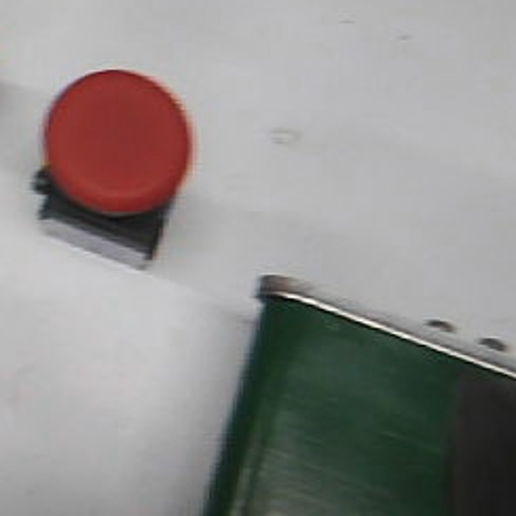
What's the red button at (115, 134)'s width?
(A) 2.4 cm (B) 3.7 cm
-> B
